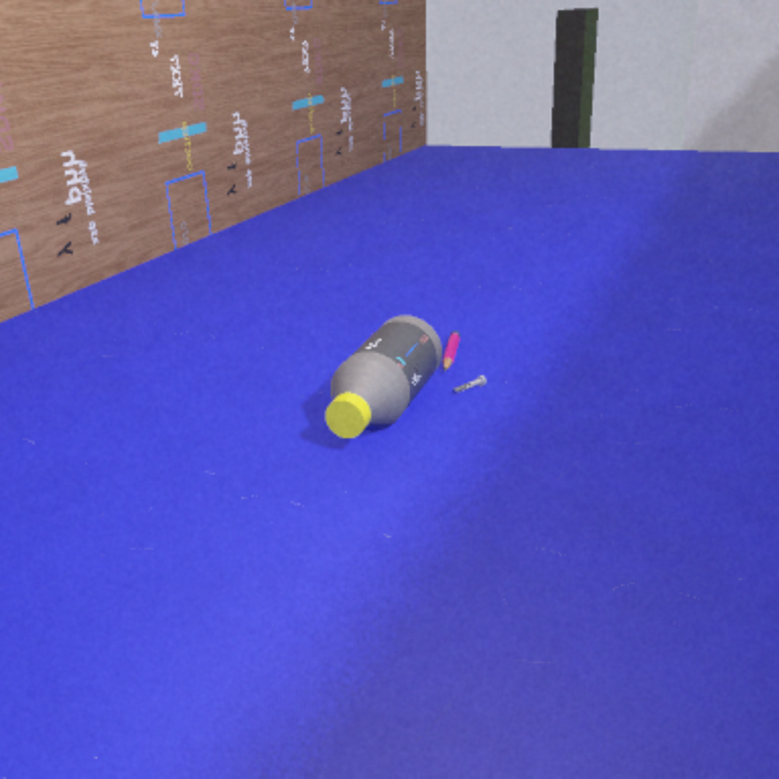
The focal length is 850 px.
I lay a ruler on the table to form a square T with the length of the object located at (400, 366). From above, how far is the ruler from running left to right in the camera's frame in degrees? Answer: 21
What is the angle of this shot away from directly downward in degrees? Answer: 65
